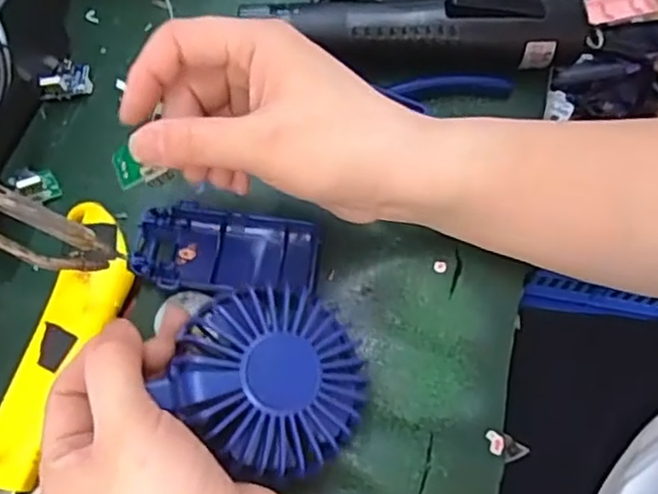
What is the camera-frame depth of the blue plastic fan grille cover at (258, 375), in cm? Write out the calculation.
Opposite edges: (192, 313), (342, 450)
Real size parallel to the image plane ≈ 8.5 cm
Apparent size = √((342 - 192)² + (450 - 313)²) = 203 px
Focal length ≈ 680 px
Distance = focal length · real size / apparent size = 680 · 8.5 / 203 = 28.5 cm
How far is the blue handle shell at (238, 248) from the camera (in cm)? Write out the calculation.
Opposite edges: (135, 246), (319, 256)
Real size parallel to the image plane ≈ 9.7 cm
Apparent size = √((319 - 135)² + (256 - 246)²) = 184 px
Distance = focal length · real size / apparent size = 680 · 9.7 / 184 = 35.8 cm
